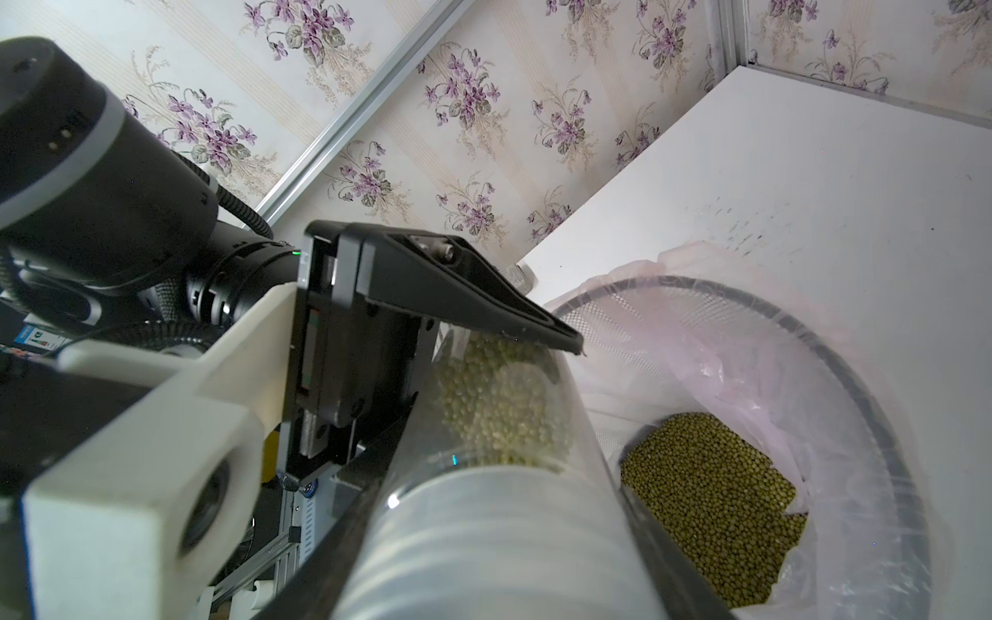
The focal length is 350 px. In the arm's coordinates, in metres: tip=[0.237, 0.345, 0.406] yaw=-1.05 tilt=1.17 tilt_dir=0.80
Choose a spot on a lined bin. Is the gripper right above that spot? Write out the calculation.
Lined bin: pixel (805, 316)
Where the gripper would land: (707, 560)
Gap right in the image: about 0.109 m
Gap up in the image: about 0.091 m
Image right, in the arm's axes = (cos(yaw), sin(yaw)) = (cos(-1.05), sin(-1.05)) = (0.498, -0.867)
Image up, in the arm's axes = (-sin(yaw), cos(yaw)) = (0.867, 0.498)
Move = gap right * image right + gap up * image up = 0.109 * (0.498, -0.867) + 0.091 * (0.867, 0.498) = (0.133, -0.049) m
Goal = tip + move = (0.237, 0.345) + (0.133, -0.049) = (0.370, 0.296) m
Length of the move = sqrt(0.133^2 + (-0.049)^2) = 0.142 m
Lined up (within 0.02 m)? 0.142 >= 0.02, so no
